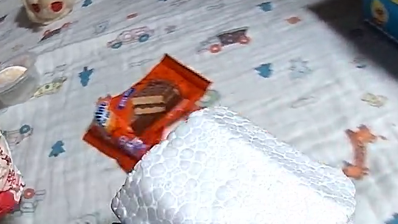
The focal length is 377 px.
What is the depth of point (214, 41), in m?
0.376
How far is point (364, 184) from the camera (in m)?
0.240
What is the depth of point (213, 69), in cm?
34.9
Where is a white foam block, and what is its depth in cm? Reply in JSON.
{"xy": [235, 211], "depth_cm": 10.4}
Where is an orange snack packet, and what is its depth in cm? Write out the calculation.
Pixel: (146, 109)
Endpoints: (98, 149), (189, 68)
Apparent size = sqrt((189 - 98)**2 + (149 - 68)**2) = 122 px
Physical size ~ 10.4 cm
Distance = focal length * physical size / apparent size = 377 * 10.4 / 122 = 32.1 cm
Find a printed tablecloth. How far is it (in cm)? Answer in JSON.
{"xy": [290, 82], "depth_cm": 31.9}
